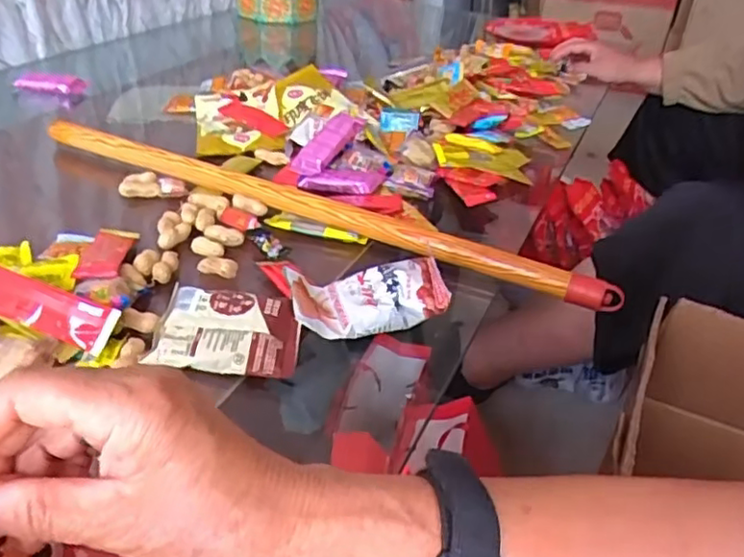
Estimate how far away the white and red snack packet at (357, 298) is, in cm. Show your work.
Endpoints: (292, 305), (451, 293)
Physical size ≈ 12.3 cm
Apparent size = √((451 - 292)² + (305 - 293)²) = 159 px
Focal length ≈ 640 px
Depth = focal length · physical size / apparent size = 640 · 12.3 / 159 = 49.5 cm
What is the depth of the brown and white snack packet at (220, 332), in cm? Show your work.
Endpoints: (159, 326), (298, 344)
Physical size ≈ 10.2 cm
Apparent size = √((298 - 159)² + (344 - 326)²) = 140 px
Depth = focal length · physical size / apparent size = 640 · 10.2 / 140 = 46.6 cm
